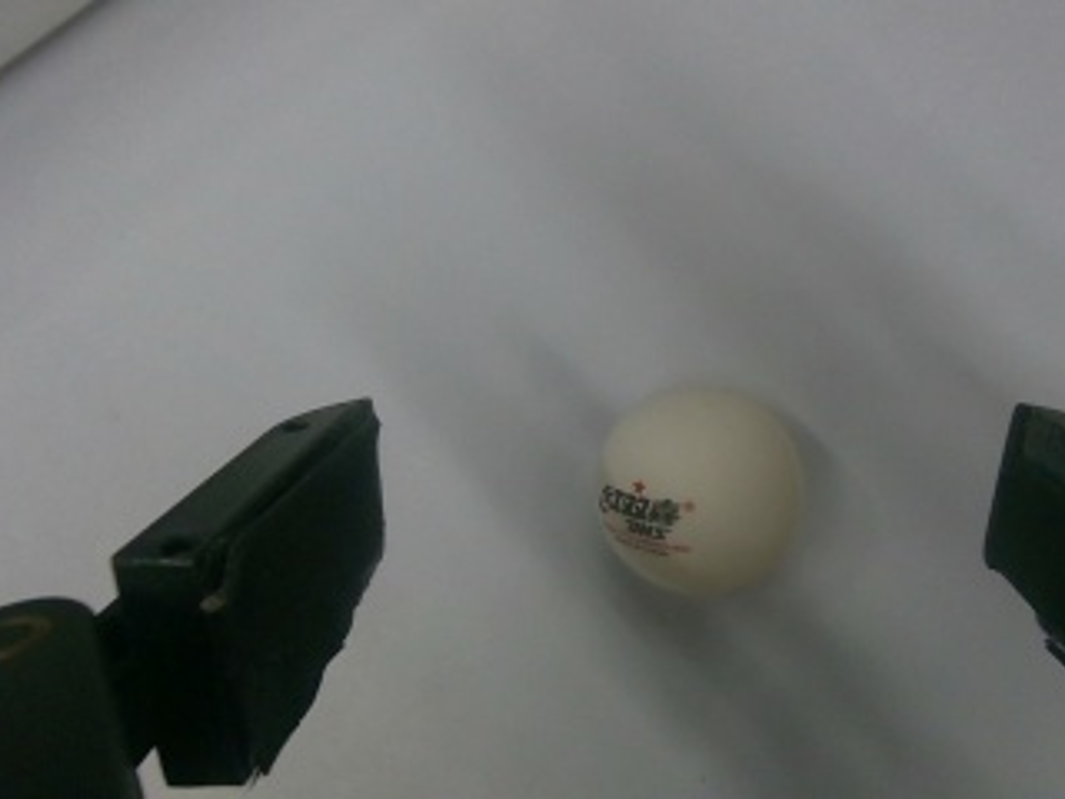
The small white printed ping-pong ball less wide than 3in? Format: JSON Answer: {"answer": true}
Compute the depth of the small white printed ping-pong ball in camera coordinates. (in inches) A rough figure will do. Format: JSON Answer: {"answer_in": 5}
